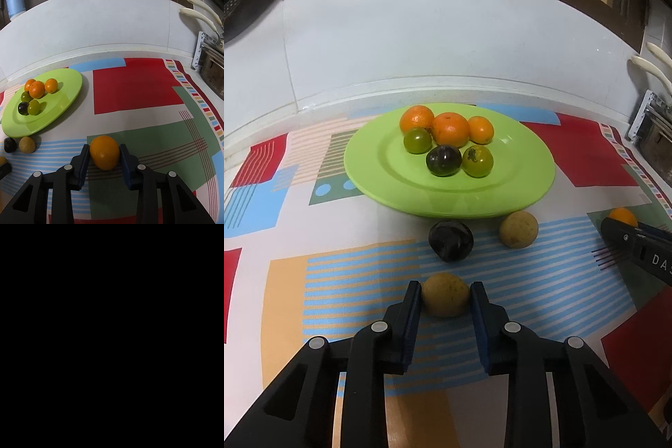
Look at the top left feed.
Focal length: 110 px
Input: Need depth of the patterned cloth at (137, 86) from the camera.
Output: About 21.1 centimetres.
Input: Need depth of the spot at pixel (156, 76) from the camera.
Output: About 23.6 centimetres.
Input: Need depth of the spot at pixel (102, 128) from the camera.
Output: About 14.8 centimetres.
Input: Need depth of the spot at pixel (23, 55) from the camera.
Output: About 20.8 centimetres.
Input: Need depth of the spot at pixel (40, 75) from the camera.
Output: About 25.1 centimetres.
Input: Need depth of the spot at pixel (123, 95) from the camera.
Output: About 19.4 centimetres.
